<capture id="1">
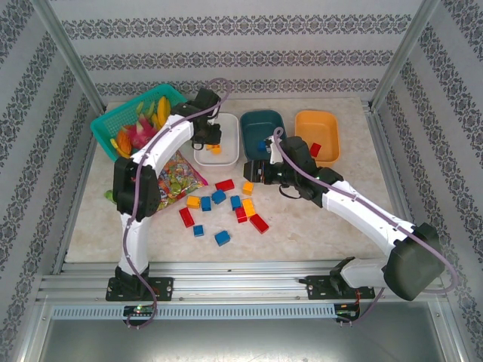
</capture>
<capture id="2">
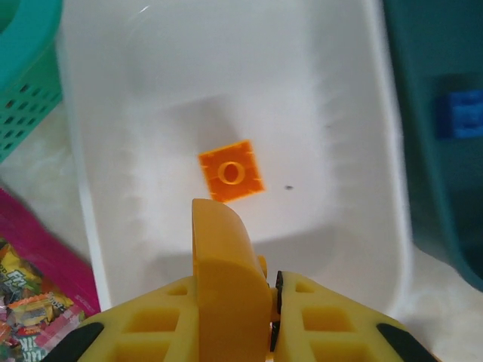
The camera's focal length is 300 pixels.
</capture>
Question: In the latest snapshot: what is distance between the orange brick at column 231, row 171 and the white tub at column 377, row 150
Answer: About 0.082 meters.

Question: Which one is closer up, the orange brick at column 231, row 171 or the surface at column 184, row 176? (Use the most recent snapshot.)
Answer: The orange brick at column 231, row 171 is closer.

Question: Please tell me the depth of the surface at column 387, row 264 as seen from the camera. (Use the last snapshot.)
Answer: Estimated at 0.160 meters.

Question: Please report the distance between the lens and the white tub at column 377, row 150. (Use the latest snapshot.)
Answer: The depth is 0.161 meters.

